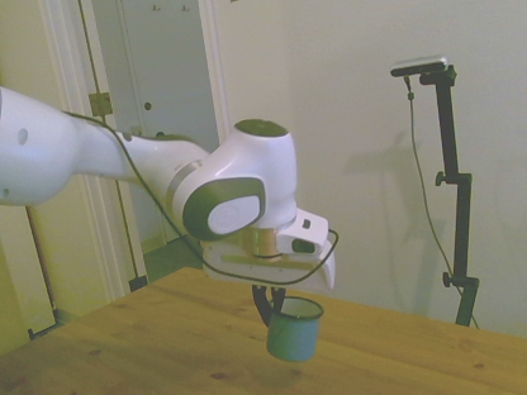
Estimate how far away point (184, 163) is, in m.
0.628
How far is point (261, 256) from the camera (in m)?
0.711
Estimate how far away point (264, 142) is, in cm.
60.8
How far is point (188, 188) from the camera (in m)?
0.593
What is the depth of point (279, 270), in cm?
73.4
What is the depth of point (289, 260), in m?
0.723
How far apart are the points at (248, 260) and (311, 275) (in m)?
0.093
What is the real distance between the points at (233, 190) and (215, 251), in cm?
17.4
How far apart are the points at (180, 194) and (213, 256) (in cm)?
17.5
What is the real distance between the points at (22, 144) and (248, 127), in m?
0.269
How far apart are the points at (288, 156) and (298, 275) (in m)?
0.190
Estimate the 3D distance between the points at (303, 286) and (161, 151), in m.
0.281
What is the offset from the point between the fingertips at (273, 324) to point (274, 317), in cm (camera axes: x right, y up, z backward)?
0.1, 1.8, 2.6
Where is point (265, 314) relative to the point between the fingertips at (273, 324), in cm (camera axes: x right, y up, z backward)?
-1.3, 2.1, 2.4
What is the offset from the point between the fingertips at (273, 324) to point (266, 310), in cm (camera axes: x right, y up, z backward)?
-1.1, 2.8, 2.9
